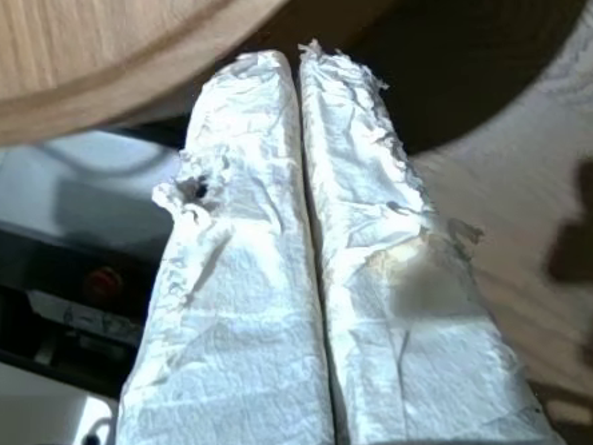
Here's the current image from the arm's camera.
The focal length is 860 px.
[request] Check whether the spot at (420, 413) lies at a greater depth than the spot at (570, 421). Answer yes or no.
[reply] no
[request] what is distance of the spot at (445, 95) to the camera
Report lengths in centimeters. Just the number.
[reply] 82.9
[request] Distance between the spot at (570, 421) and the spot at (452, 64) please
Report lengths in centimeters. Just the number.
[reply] 35.8
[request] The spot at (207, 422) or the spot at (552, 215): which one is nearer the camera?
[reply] spot at (207, 422)
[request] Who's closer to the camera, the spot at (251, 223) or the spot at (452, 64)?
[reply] spot at (251, 223)
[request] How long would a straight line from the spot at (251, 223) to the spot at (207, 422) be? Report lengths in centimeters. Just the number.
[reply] 2.3
